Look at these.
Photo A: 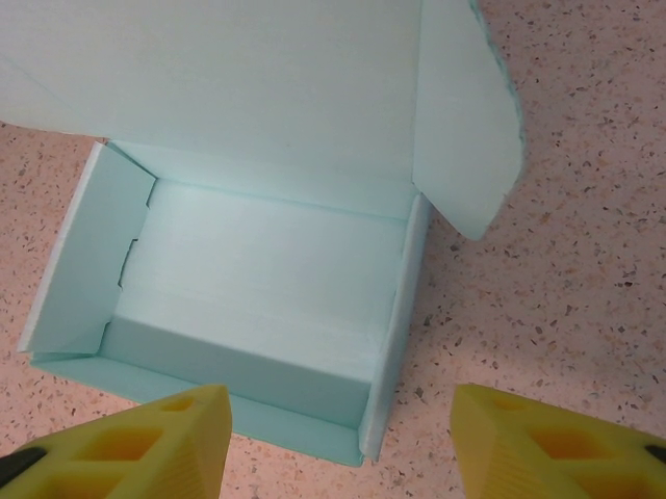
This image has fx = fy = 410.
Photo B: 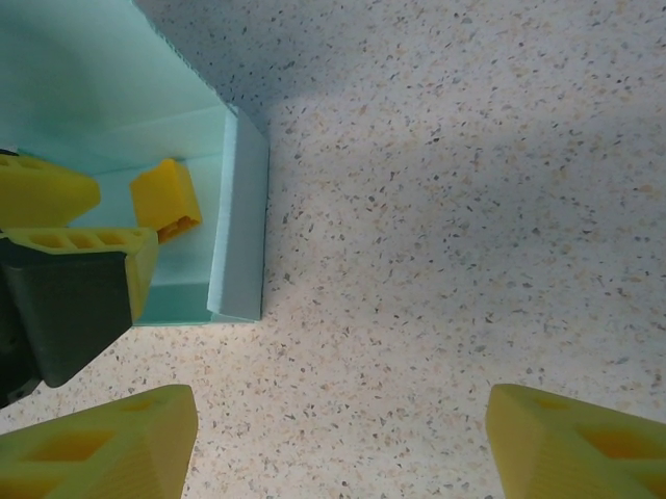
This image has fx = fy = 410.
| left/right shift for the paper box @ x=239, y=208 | 4.7 cm to the left |
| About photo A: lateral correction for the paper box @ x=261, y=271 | left |
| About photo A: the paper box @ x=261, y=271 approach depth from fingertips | 11.1 cm |
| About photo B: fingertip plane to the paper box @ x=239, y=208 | 11.4 cm |
